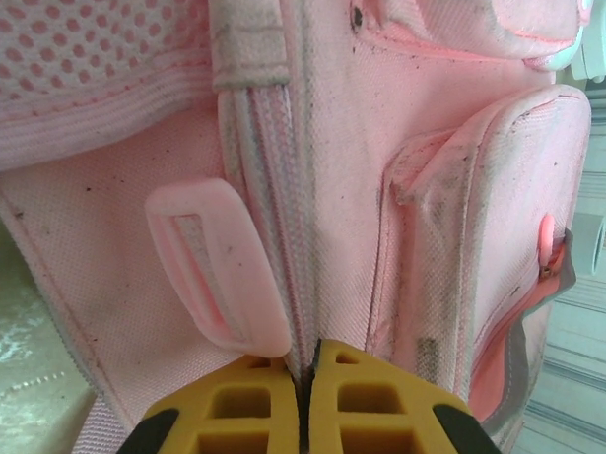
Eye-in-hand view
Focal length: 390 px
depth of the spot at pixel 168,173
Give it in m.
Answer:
Looks like 0.084 metres.
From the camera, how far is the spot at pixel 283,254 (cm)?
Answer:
The depth is 7.7 centimetres.
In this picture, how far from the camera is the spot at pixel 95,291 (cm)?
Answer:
Somewhere near 8.6 centimetres.
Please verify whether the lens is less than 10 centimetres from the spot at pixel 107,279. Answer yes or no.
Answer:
yes
